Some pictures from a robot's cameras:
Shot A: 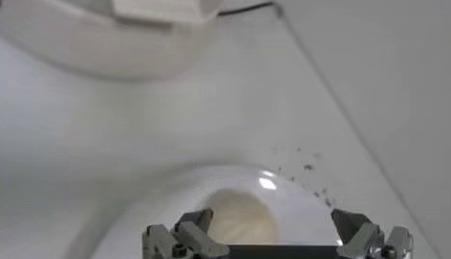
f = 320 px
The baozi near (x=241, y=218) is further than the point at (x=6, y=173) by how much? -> About 5.0 cm
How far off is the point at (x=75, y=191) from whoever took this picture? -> About 29.6 cm
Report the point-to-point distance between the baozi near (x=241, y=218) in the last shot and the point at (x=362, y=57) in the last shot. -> About 35.1 cm
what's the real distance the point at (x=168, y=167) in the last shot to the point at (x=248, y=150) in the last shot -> About 10.0 cm
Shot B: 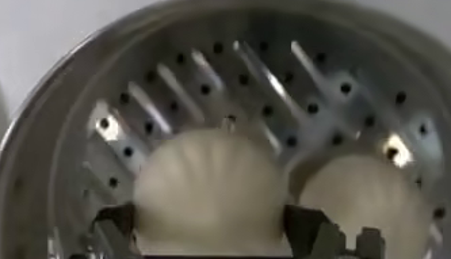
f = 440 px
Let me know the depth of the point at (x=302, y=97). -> About 28.2 cm
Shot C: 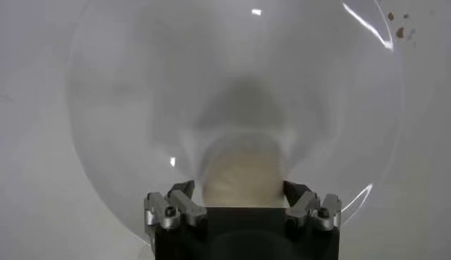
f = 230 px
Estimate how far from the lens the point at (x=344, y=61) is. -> About 24.3 cm
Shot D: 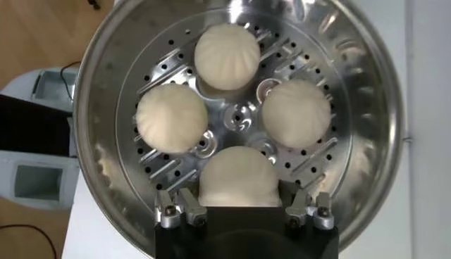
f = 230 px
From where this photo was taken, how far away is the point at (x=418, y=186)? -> About 41.2 cm
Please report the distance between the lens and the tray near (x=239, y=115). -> About 27.7 cm
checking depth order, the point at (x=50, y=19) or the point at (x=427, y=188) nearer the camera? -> The point at (x=427, y=188)
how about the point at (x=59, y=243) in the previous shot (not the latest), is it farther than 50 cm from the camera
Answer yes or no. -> No
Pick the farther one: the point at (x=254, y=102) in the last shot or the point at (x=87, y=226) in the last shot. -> The point at (x=87, y=226) in the last shot
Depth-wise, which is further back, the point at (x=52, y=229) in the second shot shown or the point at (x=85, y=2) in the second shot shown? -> The point at (x=85, y=2) in the second shot shown
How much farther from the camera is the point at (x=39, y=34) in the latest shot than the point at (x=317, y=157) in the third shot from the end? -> 88.7 cm
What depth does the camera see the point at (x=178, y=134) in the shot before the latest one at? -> About 23.2 cm
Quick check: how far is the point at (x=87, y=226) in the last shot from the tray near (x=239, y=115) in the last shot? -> About 33.2 cm
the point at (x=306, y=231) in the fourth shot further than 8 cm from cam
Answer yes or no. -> Yes
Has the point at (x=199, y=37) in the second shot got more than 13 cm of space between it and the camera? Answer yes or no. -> Yes
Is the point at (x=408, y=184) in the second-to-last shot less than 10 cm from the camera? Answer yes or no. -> No
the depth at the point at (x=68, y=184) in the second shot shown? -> About 29.4 cm
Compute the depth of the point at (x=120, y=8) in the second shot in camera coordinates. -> About 41.9 cm
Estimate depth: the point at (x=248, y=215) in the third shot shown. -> About 15.8 cm
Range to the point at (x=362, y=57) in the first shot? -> About 51.3 cm
